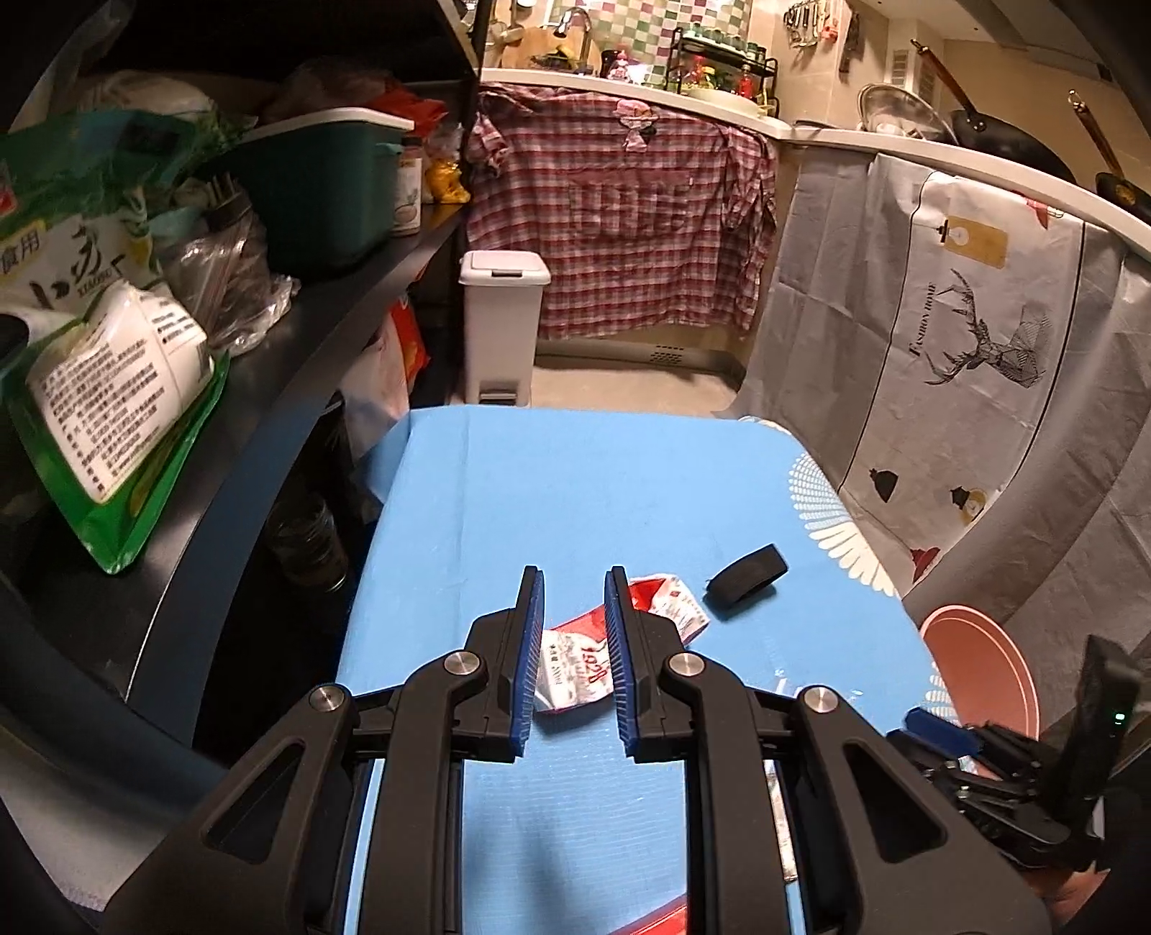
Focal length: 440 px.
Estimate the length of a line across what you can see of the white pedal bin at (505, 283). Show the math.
True span ~ 16.3 cm
Edge pixels: (464, 326), (537, 329)
Span in pixels = sqrt((537 - 464)**2 + (329 - 326)**2) = 73 px
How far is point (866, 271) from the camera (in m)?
0.648
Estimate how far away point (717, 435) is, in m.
0.507
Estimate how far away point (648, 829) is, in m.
0.184
